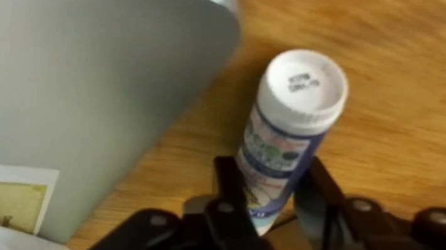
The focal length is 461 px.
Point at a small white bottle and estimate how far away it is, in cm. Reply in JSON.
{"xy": [303, 95], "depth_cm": 11.3}
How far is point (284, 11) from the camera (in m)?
0.115
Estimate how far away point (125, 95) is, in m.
0.119
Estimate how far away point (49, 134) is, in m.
0.131
